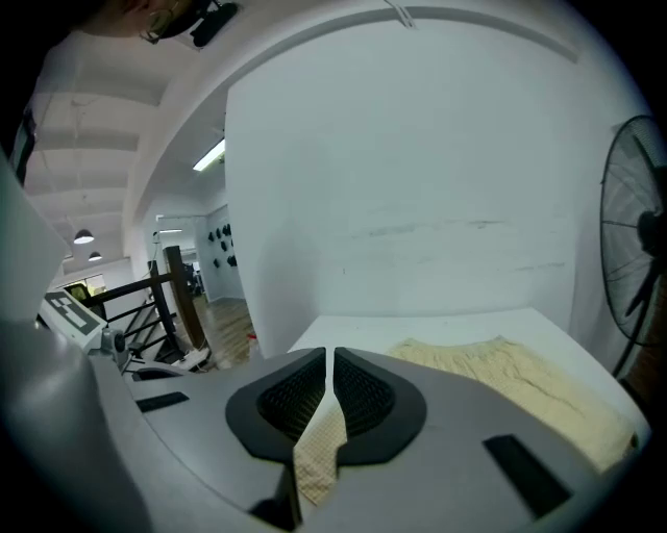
point (334, 306) to point (257, 239) dist (cm): 44
which nearer point (205, 362) or point (250, 306): point (250, 306)
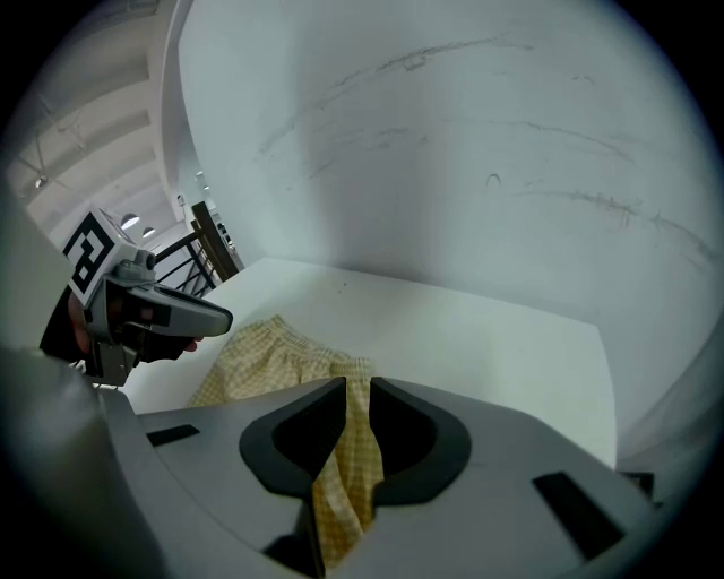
point (289, 171) to point (398, 336) dist (cm): 36
which nearer point (503, 239) or point (423, 216): point (503, 239)
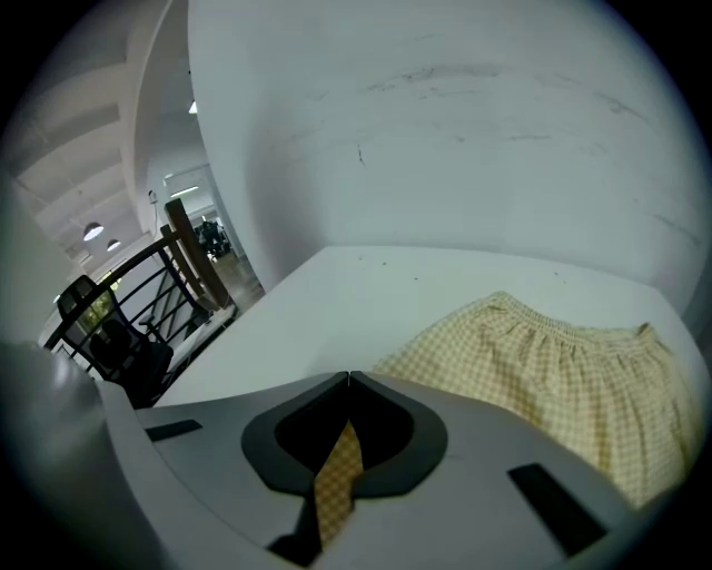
point (265, 351) to point (219, 249) dist (cm): 559
which nearer point (296, 190) or point (237, 286): point (296, 190)
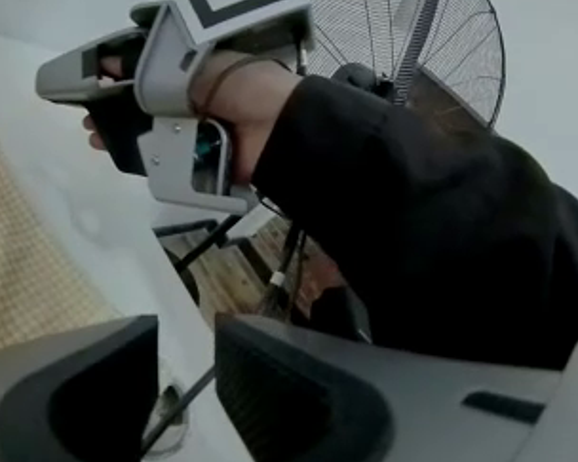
point (236, 6) to point (156, 12) dist (cm): 4
which nearer point (236, 6) or point (402, 151): point (236, 6)
